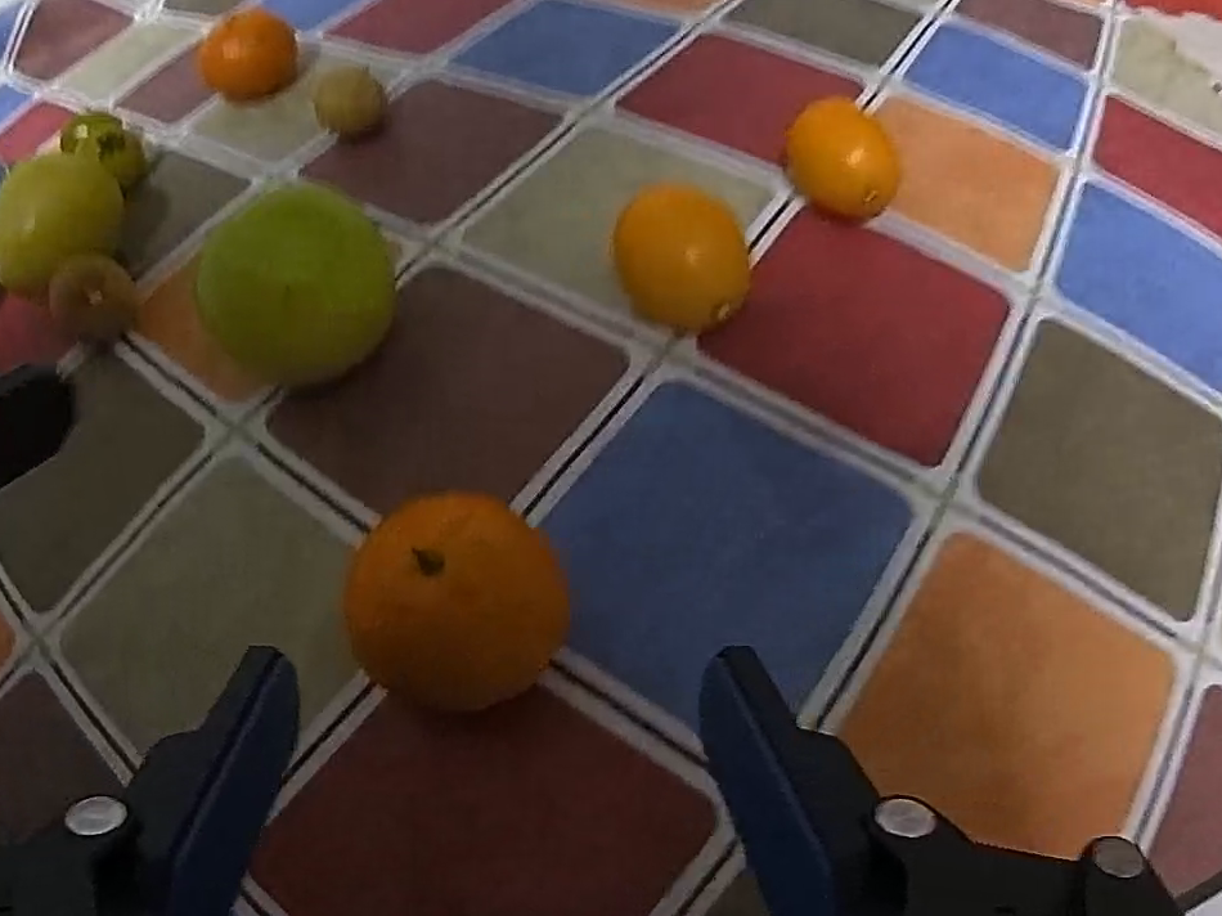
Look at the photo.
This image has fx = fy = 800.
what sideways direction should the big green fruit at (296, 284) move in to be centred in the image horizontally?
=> right
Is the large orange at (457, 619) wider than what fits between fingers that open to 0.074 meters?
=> no
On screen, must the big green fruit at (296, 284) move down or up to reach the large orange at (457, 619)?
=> down
